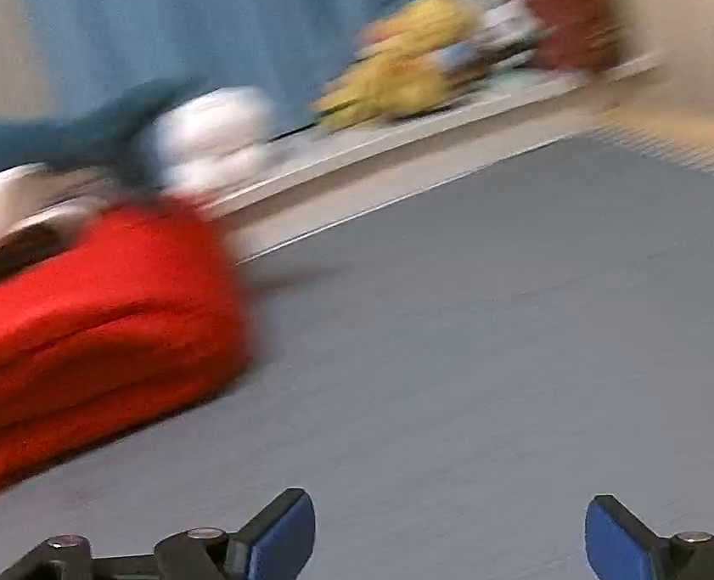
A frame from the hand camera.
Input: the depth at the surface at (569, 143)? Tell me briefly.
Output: Relative to the camera, the surface at (569, 143) sits at a depth of 1191 millimeters.
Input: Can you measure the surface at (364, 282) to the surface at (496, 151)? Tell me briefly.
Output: The distance separating the surface at (364, 282) and the surface at (496, 151) is roughly 469 millimeters.
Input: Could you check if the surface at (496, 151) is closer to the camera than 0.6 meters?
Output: no
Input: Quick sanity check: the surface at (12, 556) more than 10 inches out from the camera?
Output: yes
